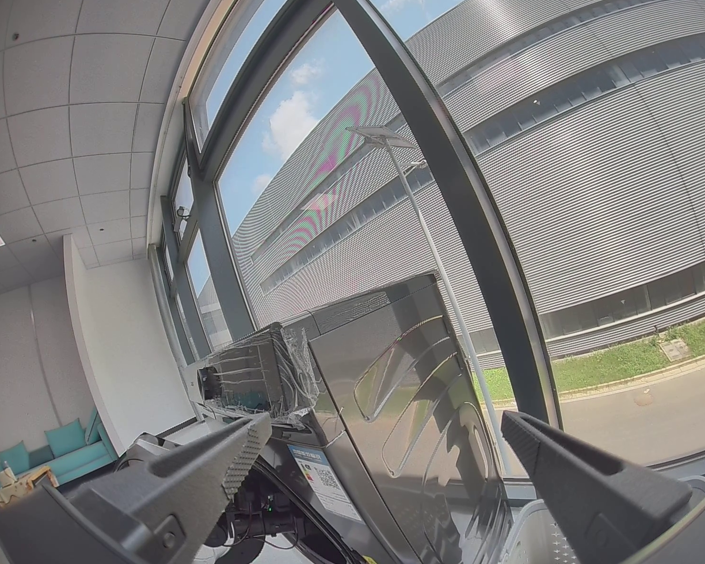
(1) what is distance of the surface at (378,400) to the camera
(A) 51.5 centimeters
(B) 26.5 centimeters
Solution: B
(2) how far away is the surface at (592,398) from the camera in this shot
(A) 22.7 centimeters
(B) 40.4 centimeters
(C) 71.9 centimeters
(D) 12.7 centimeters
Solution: B
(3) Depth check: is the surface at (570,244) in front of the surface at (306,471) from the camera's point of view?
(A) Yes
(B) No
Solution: B
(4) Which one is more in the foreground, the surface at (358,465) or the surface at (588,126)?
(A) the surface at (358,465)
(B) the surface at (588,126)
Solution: A
